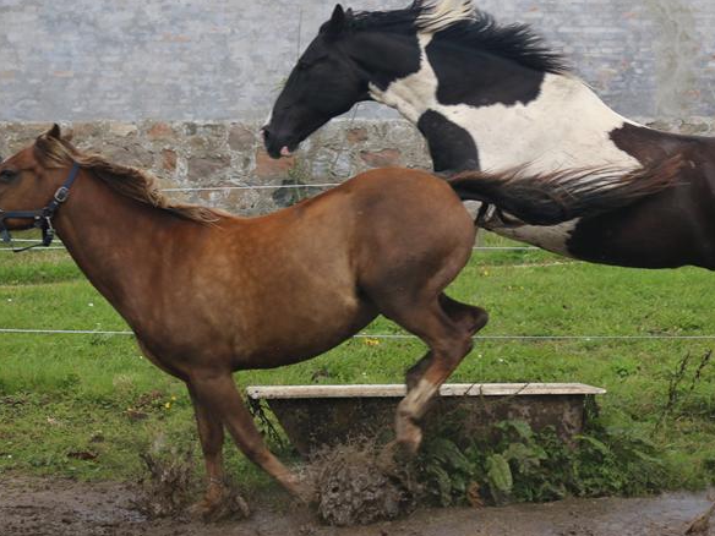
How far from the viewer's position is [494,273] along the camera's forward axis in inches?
576

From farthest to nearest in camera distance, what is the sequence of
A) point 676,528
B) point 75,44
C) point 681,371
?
point 75,44 → point 681,371 → point 676,528

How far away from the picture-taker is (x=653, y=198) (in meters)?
8.64

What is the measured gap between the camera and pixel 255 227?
8455mm

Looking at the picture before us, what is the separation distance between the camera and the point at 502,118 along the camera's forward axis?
8.88 meters

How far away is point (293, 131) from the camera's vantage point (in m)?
9.42

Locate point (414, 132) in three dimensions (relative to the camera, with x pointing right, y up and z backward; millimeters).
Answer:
(632, 1502, -19017)

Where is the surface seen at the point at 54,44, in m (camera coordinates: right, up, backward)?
(-3.35, 2.48, -19.20)

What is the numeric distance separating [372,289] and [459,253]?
45 cm

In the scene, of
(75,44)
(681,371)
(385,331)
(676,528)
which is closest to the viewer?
(676,528)

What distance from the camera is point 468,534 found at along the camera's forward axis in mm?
7974

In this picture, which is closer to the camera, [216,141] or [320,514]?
[320,514]

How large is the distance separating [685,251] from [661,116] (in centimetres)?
1059

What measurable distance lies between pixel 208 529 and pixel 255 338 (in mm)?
939

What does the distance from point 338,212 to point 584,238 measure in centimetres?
135

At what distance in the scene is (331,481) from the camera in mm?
8230

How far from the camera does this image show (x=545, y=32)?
18973 millimetres

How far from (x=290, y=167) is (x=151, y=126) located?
5.30 ft

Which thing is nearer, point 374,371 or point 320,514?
point 320,514

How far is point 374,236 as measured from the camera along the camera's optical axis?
8.15m

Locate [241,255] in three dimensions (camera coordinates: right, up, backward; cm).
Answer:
(-56, 6, -834)

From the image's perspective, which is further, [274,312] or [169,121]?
[169,121]

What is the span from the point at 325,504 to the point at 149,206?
1.70 meters
